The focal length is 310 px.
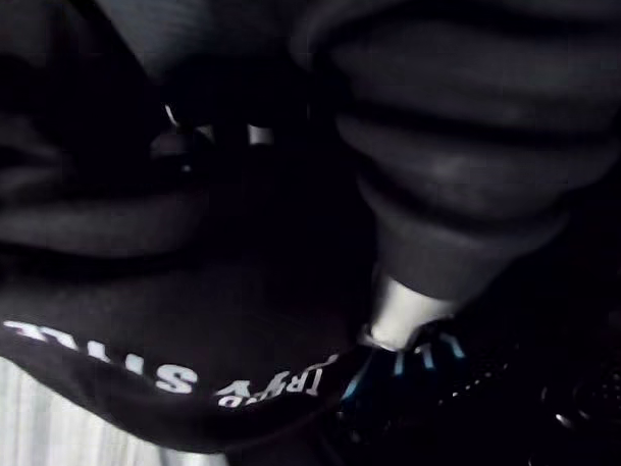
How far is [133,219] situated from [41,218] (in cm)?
1.6

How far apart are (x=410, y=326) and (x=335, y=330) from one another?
0.02m

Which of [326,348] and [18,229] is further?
[326,348]

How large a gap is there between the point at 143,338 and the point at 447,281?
7.2cm

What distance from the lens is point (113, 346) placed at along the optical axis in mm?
68

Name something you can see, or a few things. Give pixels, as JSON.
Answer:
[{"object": "black garment", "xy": [186, 325]}]

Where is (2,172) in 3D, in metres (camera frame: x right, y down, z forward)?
(-0.061, -0.012, 0.062)

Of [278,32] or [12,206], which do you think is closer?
[12,206]

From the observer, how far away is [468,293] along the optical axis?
75 mm

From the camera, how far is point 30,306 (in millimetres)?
61

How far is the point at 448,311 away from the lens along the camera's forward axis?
0.08 metres

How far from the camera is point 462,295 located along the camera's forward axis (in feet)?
0.25

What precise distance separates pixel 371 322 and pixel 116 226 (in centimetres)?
7.2

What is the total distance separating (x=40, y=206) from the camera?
62 mm

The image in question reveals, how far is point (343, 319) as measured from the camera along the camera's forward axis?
0.308 ft

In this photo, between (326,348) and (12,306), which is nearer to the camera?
(12,306)

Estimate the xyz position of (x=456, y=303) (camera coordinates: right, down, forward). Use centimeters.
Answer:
(3.8, 1.8, 7.9)

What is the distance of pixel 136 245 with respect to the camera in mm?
72
